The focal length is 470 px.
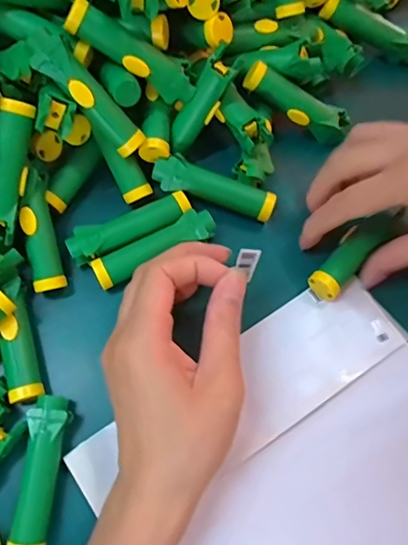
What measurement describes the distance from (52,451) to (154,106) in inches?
8.51

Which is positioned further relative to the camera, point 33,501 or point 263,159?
point 263,159

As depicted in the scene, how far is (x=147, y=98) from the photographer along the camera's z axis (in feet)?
0.99

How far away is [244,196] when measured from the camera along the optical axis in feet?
0.99

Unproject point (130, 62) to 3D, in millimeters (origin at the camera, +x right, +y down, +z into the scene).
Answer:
(-43, -123, 273)

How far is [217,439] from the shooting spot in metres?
0.22

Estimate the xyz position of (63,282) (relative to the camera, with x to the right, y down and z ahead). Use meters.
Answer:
(-0.088, 0.006, 0.291)

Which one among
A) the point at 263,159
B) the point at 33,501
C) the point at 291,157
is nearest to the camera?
the point at 33,501

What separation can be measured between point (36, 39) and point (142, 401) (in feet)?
0.66

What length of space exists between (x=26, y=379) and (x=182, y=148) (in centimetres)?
17.3

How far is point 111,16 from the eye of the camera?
268mm

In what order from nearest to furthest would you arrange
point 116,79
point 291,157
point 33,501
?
point 33,501
point 116,79
point 291,157

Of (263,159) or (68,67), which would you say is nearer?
(68,67)

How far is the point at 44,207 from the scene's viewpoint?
28.7 centimetres

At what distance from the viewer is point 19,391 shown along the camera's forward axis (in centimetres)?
26.2

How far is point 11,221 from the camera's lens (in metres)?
0.27

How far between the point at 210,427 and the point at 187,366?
3.1 centimetres

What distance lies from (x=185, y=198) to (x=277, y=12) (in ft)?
0.48

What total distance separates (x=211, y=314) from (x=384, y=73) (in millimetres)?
257

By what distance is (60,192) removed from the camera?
0.993 feet

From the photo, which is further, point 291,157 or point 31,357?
point 291,157

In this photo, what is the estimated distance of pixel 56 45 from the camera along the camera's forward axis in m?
0.25

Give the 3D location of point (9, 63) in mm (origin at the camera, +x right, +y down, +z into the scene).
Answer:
(-112, -121, 270)
